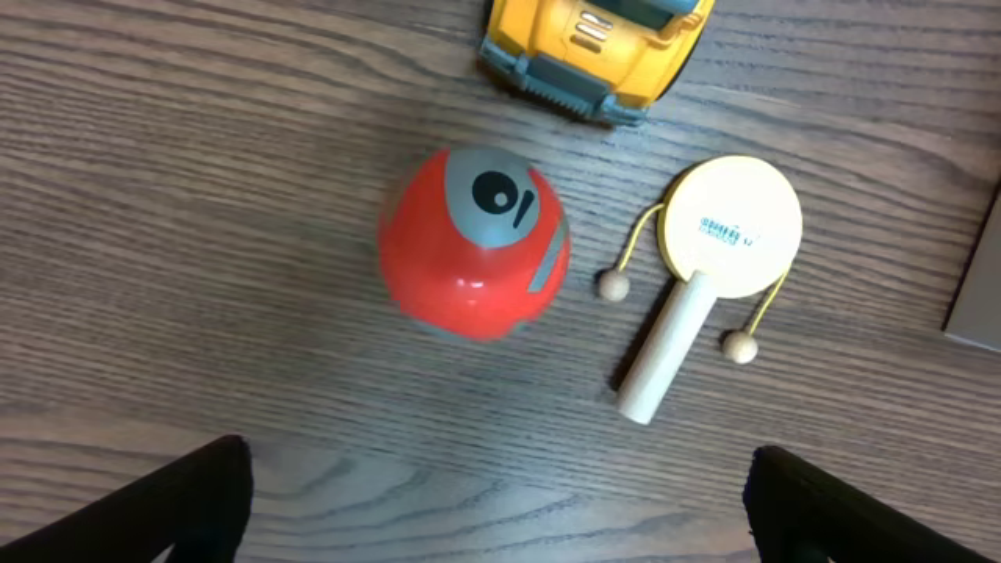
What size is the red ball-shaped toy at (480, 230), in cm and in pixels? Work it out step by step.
Real span ≈ 5.2 cm
Edge pixels: (434, 325), (518, 156)
Span in the image = √((518 − 434)² + (325 − 156)²) = 189 px
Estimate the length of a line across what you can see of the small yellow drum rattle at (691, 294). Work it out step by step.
Real span ≈ 10.1 cm
Edge pixels: (617, 405), (777, 169)
Span in the image = √((777 − 617)² + (405 − 169)²) = 285 px
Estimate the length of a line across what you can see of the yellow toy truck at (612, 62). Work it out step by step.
Real span ≈ 5.8 cm
Edge pixels: (487, 62), (684, 62)
Span in the image = 684 − 487 = 197 px
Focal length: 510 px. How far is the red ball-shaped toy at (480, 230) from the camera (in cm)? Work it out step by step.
Depth = focal length × real span ÷ span in the image = 510 × 5.2 ÷ 189 = 14.0 cm
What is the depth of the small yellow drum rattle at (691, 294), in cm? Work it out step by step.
Depth = focal length × real span ÷ span in the image = 510 × 10.1 ÷ 285 = 18.1 cm
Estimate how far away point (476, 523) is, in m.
0.208
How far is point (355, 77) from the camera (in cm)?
17.5
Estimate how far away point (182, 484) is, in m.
0.075
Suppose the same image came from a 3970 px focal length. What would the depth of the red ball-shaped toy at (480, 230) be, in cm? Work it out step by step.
Depth = focal length × real span ÷ span in the image = 3970 × 5.2 ÷ 189 = 109.2 cm
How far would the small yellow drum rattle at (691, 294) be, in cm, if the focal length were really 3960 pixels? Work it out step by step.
Depth = focal length × real span ÷ span in the image = 3960 × 10.1 ÷ 285 = 140.3 cm
